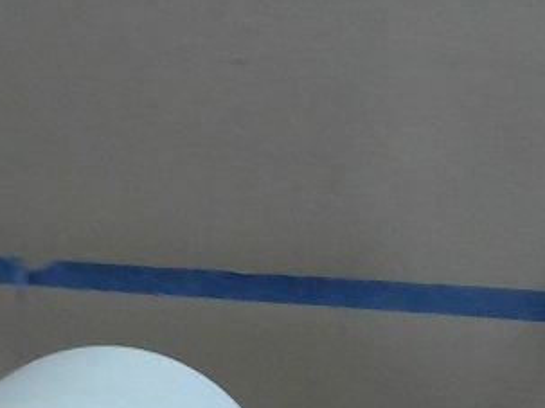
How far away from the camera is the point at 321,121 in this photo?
276 millimetres

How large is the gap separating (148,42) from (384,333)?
0.410 feet

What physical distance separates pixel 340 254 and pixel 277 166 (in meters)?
0.036

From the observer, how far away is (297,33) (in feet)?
0.899

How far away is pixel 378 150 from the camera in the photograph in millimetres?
275

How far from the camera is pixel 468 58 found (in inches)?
10.66

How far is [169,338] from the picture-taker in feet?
0.933

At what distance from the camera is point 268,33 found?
275 millimetres

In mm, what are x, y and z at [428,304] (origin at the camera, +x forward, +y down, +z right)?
(277, 33, 51)

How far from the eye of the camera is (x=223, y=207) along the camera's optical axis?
0.280 meters

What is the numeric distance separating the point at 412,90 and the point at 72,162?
0.116 metres

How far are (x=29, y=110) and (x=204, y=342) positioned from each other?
0.329 ft

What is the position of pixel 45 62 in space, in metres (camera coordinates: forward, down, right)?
(0.281, -0.049, -0.078)

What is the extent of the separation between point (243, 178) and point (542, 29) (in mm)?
105

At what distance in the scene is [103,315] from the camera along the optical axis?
28.5cm

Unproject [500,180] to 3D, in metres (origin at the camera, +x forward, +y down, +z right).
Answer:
(0.273, -0.008, 0.073)

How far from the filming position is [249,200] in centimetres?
27.9
